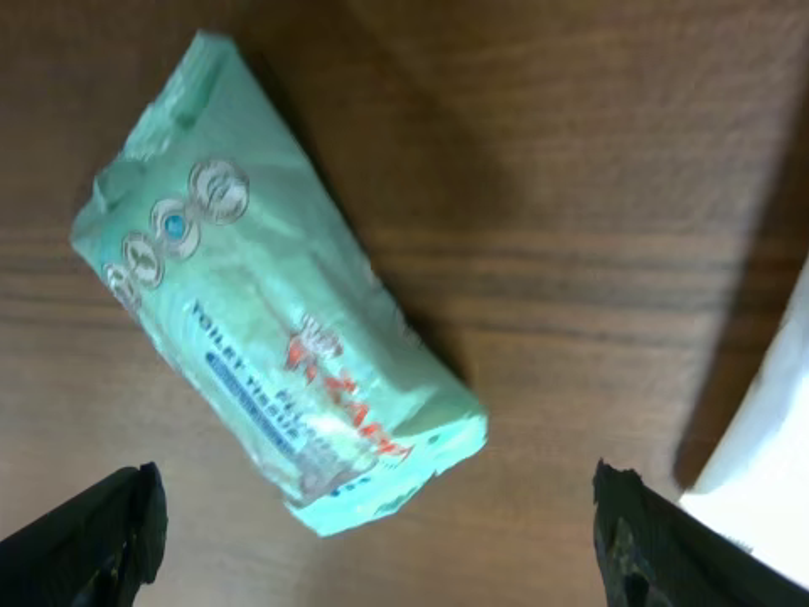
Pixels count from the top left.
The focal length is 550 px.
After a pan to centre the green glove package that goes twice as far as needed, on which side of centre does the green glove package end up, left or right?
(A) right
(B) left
(A) right
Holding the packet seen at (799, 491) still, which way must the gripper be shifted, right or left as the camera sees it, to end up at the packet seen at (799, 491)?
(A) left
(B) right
(B) right
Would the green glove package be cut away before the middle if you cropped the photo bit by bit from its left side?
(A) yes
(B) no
(A) yes
